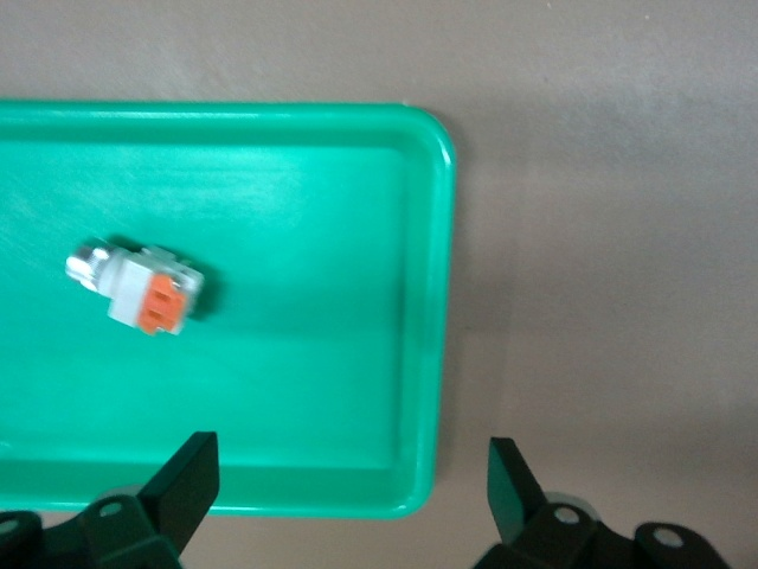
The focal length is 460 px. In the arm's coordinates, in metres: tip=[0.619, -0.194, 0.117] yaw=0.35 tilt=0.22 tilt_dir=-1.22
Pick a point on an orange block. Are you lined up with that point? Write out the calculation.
Orange block: at (136, 285)
Where the gripper would land: (365, 332)
Offset right in the image ≈ -0.116 m
Offset up in the image ≈ 0.041 m
Image right, in the arm's axes = (cos(yaw), sin(yaw)) = (cos(0.35), sin(0.35)) = (0.939, 0.343)
Image up, in the arm's axes = (-sin(yaw), cos(yaw)) = (-0.343, 0.939)
Move = offset right × image right + offset up × image up = -0.116 × (0.939, 0.343) + 0.041 × (-0.343, 0.939) = (-0.123, -0.001) m
Goal = tip + move = (0.619, -0.194) + (-0.123, -0.001) = (0.496, -0.195) m
Distance to move = √((-0.123)² + (-0.001)²) = 0.123 m
Lined up (within 0.02 m)? 0.123 ≥ 0.02, so no
